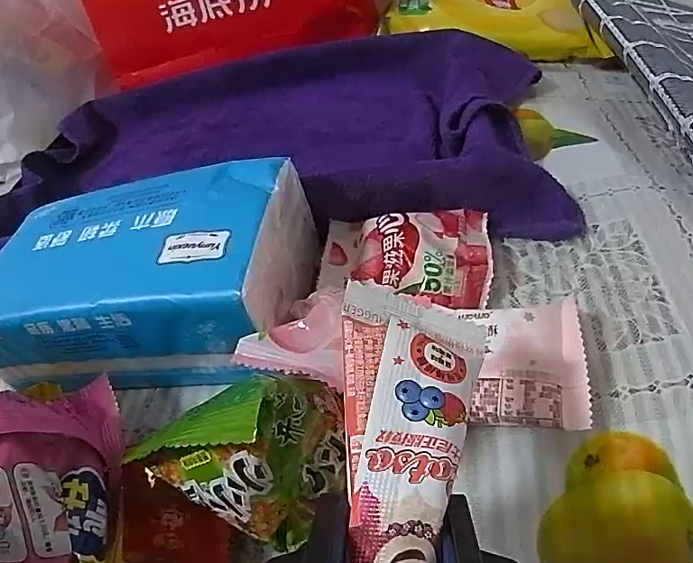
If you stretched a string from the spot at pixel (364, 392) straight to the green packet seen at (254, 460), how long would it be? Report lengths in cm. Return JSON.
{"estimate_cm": 3.9}
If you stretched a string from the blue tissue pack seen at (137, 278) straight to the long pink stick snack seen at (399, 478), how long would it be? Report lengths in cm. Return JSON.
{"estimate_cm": 13.4}
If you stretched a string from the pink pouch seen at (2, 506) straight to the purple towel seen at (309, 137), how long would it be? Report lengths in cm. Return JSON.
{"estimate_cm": 29.5}
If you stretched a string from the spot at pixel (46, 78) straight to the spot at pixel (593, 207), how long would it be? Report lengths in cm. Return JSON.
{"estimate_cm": 46.0}
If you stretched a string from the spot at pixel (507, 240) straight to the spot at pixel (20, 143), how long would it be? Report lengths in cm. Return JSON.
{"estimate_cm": 45.0}
